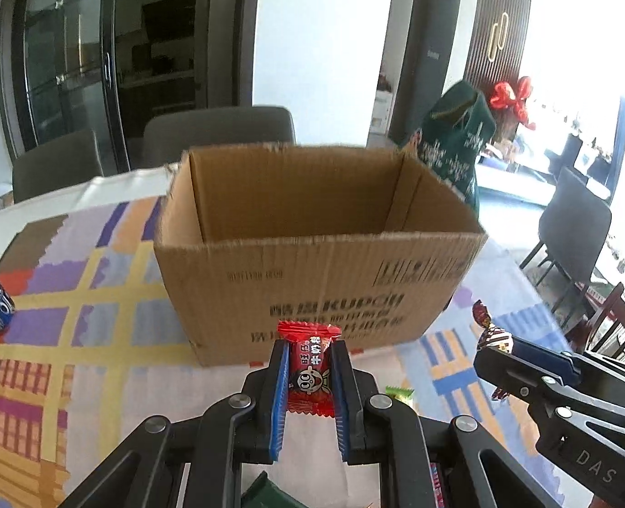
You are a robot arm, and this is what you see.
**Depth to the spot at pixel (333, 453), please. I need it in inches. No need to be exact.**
About 7 in from the camera.

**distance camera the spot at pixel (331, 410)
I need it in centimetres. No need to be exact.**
I'd say 11 cm.

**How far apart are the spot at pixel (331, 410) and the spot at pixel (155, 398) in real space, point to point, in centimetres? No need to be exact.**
It's about 19 cm.

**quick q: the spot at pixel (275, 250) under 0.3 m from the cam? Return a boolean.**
True

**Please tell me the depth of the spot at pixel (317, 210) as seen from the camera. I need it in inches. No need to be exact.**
Somewhere near 12 in.

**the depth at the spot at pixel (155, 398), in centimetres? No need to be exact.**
Around 20 cm.

